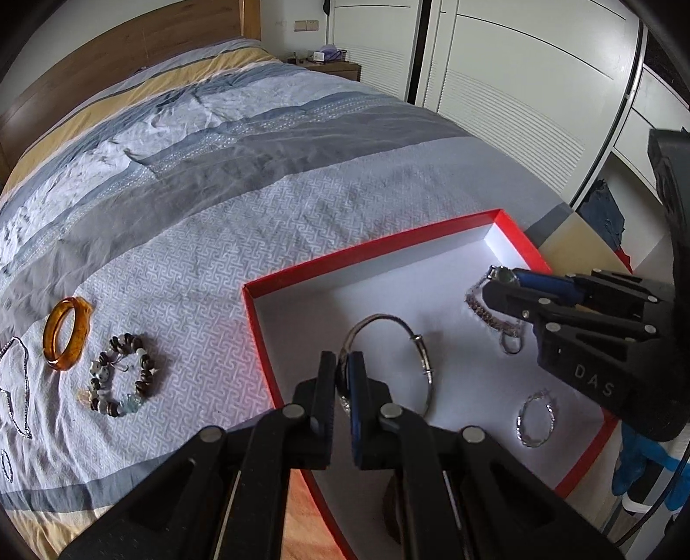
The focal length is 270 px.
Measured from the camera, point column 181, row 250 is 0.193 m away.
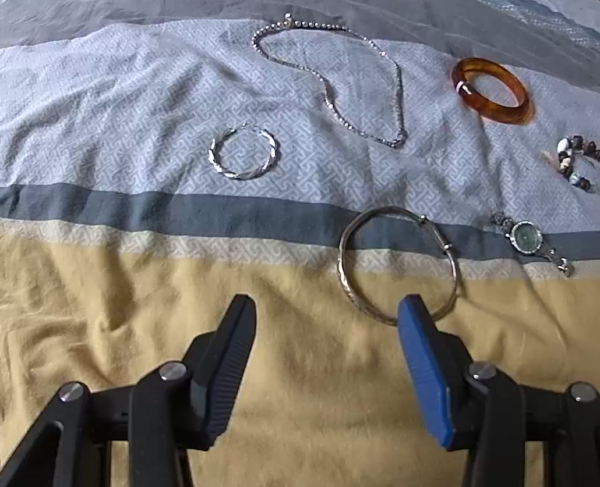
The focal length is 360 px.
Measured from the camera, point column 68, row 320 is 0.157 m away.
